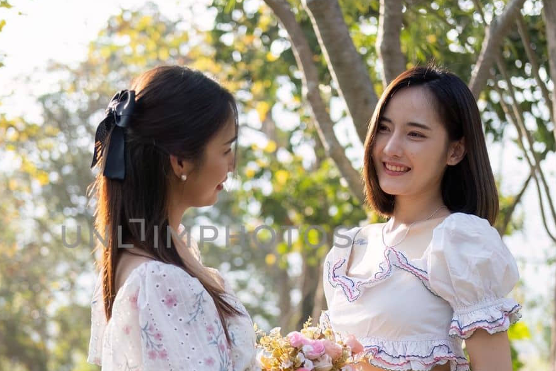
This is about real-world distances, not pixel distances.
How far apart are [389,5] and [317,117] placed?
1.90 ft

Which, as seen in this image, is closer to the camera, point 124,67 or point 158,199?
point 158,199

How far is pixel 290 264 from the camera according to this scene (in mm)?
13373

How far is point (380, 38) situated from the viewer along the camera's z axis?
355 cm

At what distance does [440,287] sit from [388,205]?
0.37 metres

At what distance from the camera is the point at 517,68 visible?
229 inches

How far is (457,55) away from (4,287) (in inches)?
413

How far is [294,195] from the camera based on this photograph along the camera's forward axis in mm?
7392

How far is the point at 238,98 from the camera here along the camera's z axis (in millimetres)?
10252

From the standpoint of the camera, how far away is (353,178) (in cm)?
379

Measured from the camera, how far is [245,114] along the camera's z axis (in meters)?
12.2

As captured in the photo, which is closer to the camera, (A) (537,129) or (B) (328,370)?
(B) (328,370)

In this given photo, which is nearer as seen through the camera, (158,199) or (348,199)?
(158,199)

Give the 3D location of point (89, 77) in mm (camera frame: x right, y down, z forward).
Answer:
(-2681, -1534, 13640)

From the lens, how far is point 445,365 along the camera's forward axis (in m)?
2.01

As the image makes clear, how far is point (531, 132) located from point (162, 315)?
14.7 feet

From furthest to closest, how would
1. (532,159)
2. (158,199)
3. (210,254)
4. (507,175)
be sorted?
1. (210,254)
2. (507,175)
3. (532,159)
4. (158,199)

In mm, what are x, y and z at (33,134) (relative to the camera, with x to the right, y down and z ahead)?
(-2568, -544, 9997)

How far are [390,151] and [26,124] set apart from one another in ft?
23.8

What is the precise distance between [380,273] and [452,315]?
175mm

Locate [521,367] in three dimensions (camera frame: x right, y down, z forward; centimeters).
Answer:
(149, 112, 601)

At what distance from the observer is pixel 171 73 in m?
1.76

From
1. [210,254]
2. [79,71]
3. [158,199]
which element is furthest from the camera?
[210,254]
